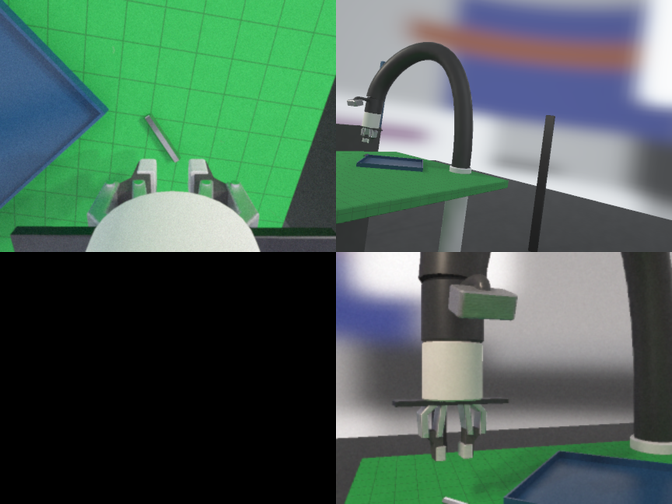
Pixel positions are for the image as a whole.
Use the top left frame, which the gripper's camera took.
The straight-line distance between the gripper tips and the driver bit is 0.053 meters.
